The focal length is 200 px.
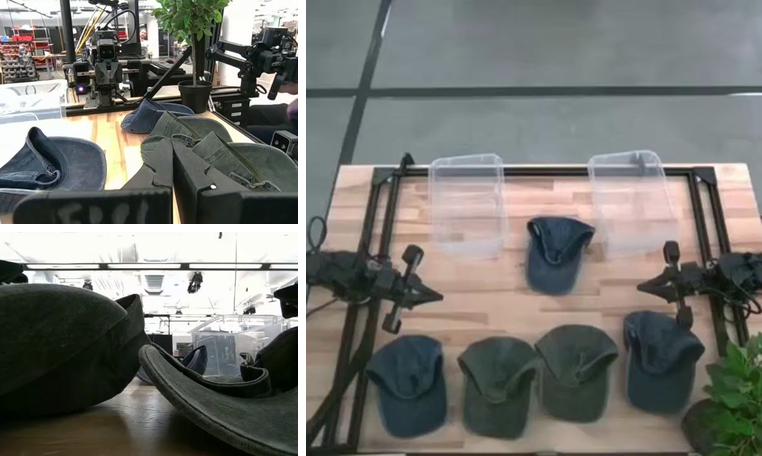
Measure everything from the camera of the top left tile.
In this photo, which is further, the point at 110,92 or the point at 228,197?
the point at 110,92

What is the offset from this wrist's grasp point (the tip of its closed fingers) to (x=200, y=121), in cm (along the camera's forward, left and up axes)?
(46.9, -13.5, -0.8)

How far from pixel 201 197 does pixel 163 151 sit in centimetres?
3.3

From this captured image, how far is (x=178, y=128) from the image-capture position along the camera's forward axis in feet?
1.824

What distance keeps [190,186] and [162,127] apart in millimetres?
519

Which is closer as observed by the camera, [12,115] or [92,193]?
[92,193]

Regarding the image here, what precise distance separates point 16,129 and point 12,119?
0.081 ft

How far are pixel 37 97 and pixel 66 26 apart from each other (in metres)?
0.696

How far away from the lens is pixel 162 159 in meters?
0.080

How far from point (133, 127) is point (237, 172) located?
0.344 meters

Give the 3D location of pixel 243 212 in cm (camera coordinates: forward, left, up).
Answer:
(3.7, -1.8, -1.9)

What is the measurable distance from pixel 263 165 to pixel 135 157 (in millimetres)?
275

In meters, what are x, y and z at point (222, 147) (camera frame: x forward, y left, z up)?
(0.366, -0.136, -0.065)

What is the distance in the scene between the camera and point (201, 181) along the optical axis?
63mm

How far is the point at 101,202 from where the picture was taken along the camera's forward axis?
36mm

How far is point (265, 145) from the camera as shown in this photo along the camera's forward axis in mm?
374

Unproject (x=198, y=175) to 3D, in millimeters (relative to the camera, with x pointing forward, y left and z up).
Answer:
(67, -17, -21)

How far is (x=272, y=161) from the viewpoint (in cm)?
36.4

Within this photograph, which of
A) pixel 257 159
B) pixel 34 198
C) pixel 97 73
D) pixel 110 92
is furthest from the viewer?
pixel 110 92

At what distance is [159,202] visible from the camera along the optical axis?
36mm

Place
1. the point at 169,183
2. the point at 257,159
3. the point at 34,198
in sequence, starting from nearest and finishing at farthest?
the point at 34,198 < the point at 169,183 < the point at 257,159

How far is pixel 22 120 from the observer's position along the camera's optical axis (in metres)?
0.453

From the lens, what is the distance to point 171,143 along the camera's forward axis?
101 millimetres

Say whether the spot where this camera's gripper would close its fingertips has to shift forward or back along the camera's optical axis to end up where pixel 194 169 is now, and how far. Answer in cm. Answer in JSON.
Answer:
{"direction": "back", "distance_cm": 3.7}

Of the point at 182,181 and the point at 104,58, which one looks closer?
the point at 182,181

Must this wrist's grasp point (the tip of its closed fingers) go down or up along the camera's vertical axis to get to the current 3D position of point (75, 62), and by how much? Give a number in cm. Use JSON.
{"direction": "up", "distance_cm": 15.5}

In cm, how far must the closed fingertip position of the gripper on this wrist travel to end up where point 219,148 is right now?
28.7
